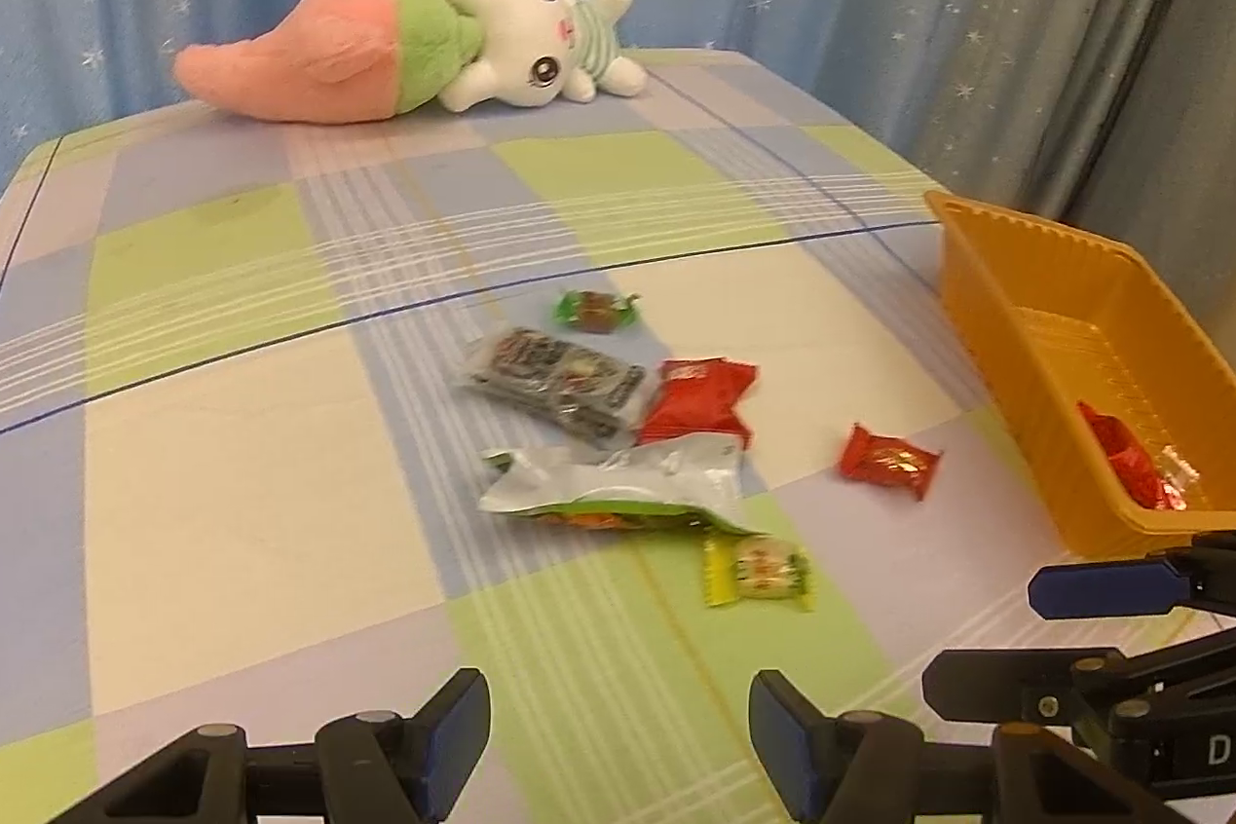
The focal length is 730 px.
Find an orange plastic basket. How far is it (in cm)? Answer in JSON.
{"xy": [1019, 280], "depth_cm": 44.6}
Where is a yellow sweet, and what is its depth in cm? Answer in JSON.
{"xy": [758, 573], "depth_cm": 28.3}
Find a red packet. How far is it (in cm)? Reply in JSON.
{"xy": [697, 403], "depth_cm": 31.6}
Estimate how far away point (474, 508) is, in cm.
29.1
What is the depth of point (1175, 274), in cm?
104.3
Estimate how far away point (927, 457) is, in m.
0.33
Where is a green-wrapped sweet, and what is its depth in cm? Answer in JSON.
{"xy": [597, 311], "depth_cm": 36.2}
